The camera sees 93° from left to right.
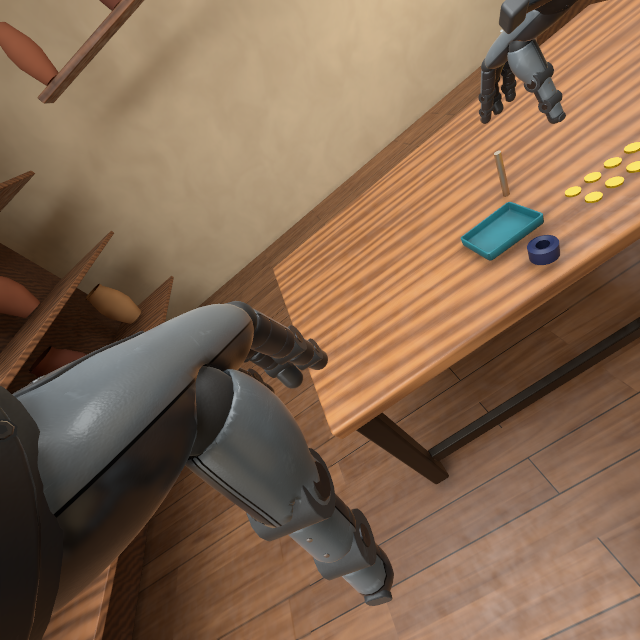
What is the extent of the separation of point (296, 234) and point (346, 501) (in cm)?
267.0

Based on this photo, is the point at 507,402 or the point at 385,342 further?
the point at 507,402

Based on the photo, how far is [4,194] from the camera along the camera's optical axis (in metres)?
2.02

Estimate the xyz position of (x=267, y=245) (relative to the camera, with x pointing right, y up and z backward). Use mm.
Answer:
(-623, 884, -3585)

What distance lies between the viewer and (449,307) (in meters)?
0.74

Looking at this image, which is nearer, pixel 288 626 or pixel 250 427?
pixel 250 427

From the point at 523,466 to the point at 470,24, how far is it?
12.672ft

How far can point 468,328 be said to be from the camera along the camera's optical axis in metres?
0.68

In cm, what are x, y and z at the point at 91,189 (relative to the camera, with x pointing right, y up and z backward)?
(-211.7, 120.9, -280.0)

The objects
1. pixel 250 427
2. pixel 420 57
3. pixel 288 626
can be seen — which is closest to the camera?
pixel 250 427

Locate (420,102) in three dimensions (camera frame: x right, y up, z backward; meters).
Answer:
(1.049, 2.271, -3.156)

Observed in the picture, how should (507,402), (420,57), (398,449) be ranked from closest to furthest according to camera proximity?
(398,449)
(507,402)
(420,57)

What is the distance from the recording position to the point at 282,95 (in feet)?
9.17

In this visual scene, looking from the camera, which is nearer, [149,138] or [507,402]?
[507,402]

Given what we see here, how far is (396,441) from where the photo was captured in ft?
2.98

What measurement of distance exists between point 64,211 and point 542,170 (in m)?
3.67

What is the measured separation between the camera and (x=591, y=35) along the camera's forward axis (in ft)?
3.38

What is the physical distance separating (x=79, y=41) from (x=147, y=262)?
179.7 centimetres

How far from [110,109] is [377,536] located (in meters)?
3.55

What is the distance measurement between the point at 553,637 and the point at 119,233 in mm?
3921

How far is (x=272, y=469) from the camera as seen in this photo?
0.09 metres

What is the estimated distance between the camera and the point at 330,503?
0.334 ft

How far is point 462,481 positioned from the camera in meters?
1.18
